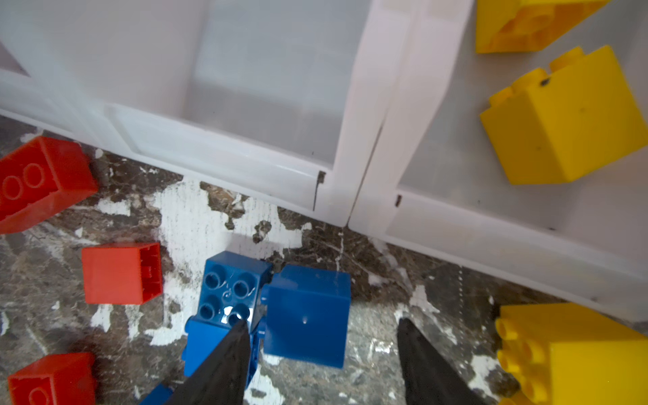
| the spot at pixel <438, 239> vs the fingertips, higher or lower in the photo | higher |
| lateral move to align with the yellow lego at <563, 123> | 0.093m right |
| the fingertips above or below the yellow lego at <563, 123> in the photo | below |
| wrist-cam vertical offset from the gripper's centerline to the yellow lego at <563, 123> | 0.074m up |
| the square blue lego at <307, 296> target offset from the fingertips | 0.006m left, then 0.005m up, then 0.014m forward |
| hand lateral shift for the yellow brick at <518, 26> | 0.086m right |
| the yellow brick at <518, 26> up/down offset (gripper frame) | 0.107m up |
